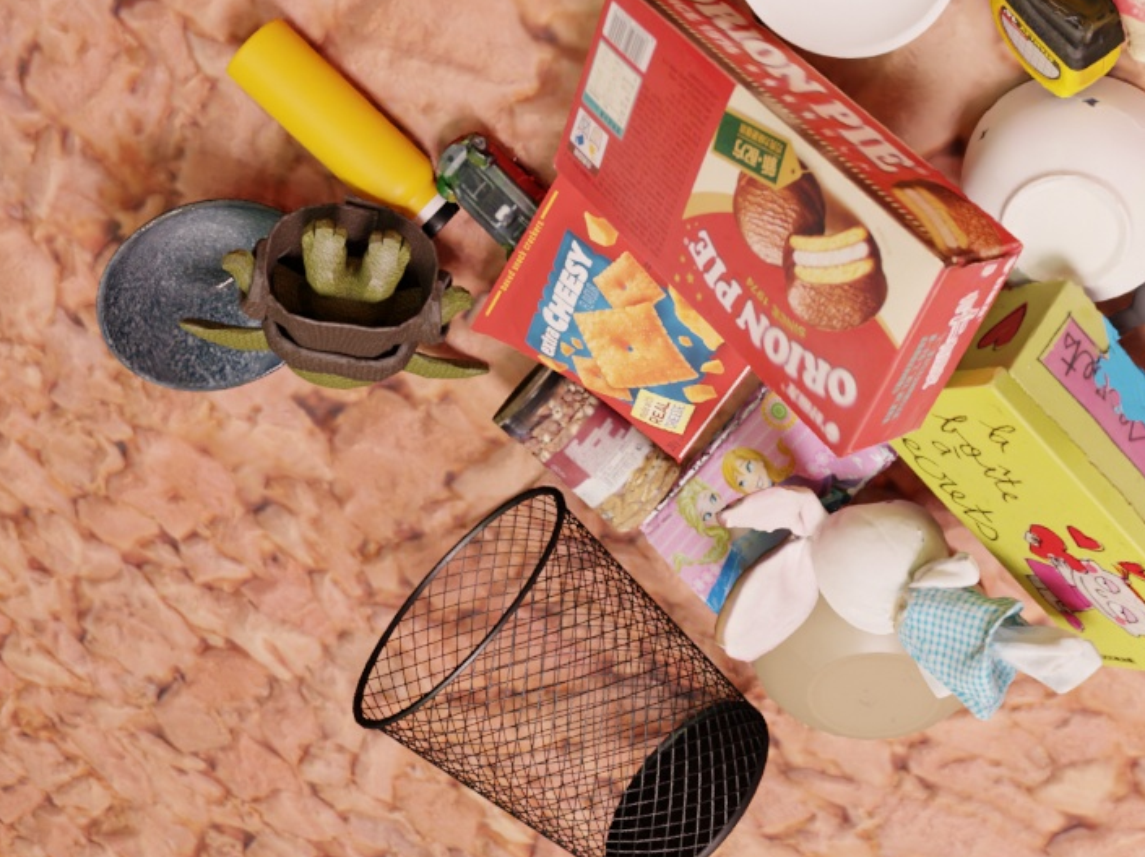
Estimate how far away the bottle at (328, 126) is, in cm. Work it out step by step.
Endpoints: (247, 39), (443, 226)
Actual span ~ 15.2 cm
Apparent span = sqrt((443 - 247)**2 + (226 - 39)**2) = 271 px
Focal length ~ 1490 px
Distance from the camera = focal length * actual span / apparent span = 1490 * 15.2 / 271 = 83.6 cm
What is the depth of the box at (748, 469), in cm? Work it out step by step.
Endpoints: (707, 606), (887, 444)
Actual span ~ 14.1 cm
Apparent span = sqrt((887 - 707)**2 + (606 - 444)**2) = 242 px
Distance from the camera = focal length * actual span / apparent span = 1490 * 14.1 / 242 = 86.8 cm
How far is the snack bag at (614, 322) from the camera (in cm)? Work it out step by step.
Endpoints: (512, 251), (743, 400)
Actual span ~ 15.3 cm
Apparent span = sqrt((743 - 512)**2 + (400 - 251)**2) = 275 px
Distance from the camera = focal length * actual span / apparent span = 1490 * 15.3 / 275 = 82.9 cm
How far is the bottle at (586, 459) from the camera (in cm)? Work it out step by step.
Endpoints: (518, 385), (658, 506)
Actual span ~ 11.1 cm
Apparent span = sqrt((658 - 518)**2 + (506 - 385)**2) = 185 px
Distance from the camera = focal length * actual span / apparent span = 1490 * 11.1 / 185 = 89.4 cm
